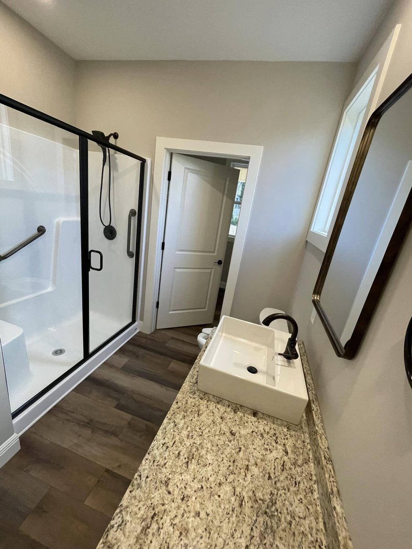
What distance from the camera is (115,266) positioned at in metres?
2.49

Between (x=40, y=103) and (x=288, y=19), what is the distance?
2099 mm

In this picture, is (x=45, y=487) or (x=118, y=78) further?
(x=118, y=78)

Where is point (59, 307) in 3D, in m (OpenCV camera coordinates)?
(-1.54, 0.35, 2.34)

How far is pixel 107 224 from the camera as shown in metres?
2.37

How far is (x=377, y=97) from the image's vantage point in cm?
98

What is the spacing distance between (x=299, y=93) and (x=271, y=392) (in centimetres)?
209

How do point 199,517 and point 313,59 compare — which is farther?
point 313,59

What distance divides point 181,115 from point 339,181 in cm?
144

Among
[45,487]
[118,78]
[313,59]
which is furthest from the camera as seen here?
[118,78]

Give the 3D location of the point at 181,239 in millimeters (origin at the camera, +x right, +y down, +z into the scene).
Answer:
(-264, -380, 2436)

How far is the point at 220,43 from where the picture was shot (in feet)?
5.26

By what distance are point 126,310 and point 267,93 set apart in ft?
8.13

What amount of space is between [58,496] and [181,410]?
1.01 m

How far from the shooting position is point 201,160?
2.25 m

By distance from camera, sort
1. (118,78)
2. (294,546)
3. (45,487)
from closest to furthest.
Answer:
(294,546) → (45,487) → (118,78)

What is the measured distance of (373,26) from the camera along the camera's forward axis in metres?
1.26

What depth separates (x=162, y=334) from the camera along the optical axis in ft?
8.78

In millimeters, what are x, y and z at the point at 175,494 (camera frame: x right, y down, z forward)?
(-83, 601, 606)

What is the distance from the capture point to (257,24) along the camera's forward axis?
1395mm

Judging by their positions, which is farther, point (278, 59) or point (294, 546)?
point (278, 59)

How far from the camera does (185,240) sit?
8.05 feet

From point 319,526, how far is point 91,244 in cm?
249
